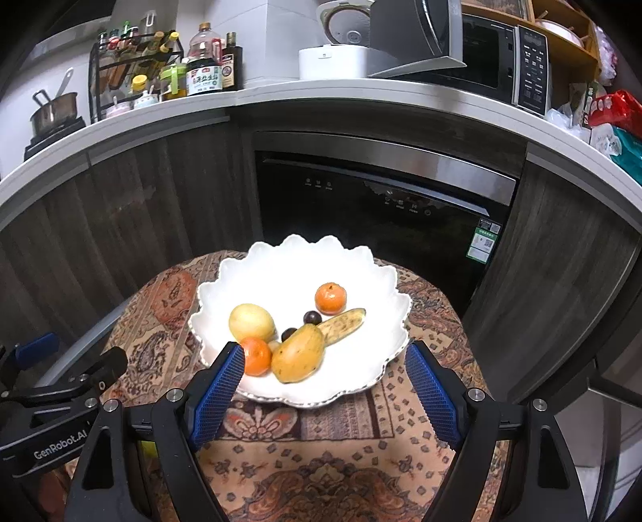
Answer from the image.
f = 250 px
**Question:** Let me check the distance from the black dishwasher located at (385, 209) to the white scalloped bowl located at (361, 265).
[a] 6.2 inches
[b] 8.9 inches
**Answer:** a

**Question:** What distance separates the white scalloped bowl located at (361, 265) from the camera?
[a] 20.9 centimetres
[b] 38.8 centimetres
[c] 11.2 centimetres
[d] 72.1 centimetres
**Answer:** b

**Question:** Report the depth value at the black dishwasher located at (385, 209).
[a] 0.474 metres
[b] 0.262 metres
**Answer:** a

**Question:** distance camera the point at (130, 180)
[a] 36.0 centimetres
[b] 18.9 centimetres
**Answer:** a

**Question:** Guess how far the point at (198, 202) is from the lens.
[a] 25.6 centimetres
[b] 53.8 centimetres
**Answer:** b

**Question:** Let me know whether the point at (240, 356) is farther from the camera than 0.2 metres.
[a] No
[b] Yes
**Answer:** a

